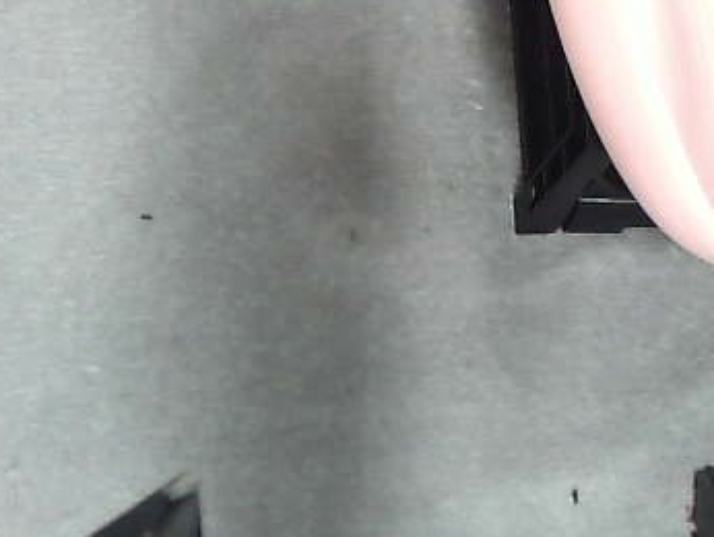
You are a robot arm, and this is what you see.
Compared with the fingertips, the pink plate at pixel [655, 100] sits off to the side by 0.050 m to the right.
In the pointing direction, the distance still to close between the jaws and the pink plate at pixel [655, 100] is 0.127 m.
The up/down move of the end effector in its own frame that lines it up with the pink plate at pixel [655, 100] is 0.030 m up.
